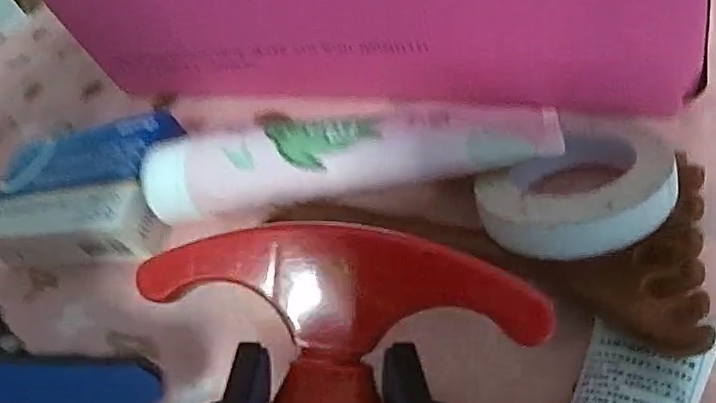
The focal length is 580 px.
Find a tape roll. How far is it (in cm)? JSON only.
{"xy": [610, 217], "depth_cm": 12.7}
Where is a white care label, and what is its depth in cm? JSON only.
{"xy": [636, 399], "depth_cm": 11.5}
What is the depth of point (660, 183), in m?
0.128
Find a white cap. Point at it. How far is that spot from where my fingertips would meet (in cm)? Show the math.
Where the fingertips would meet: at (328, 374), depth ≈ 12.9 cm
White cap: at (166, 191), depth ≈ 20.6 cm
Ahead = object depth − fingertip depth = 20.6 − 12.9 = 7.7 cm
Right of the fingertips ≈ -5.9 cm
Down from the fingertips ≈ -4.5 cm
Distance = √(ahead² + right² + down²) = √(7.7² + (-5.9)² + (-4.5)²) = 10.7 cm
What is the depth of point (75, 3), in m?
0.248
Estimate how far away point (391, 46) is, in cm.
19.8
